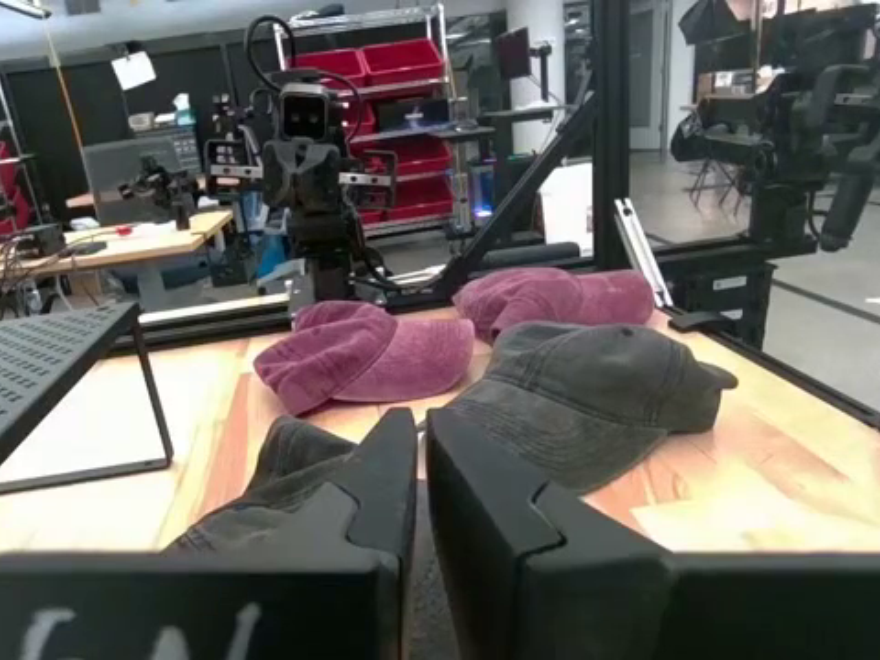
The fingertips will meet the brim near column 578, row 446 after a gripper-frame move of 13 cm to the right, 15 cm down and 25 cm forward.
Compared with the jaws, the maroon hat near column 354, row 356 is off to the left.
In the pointing direction, the distance still to close between the jaws and the maroon hat near column 354, row 356 is 40 cm.
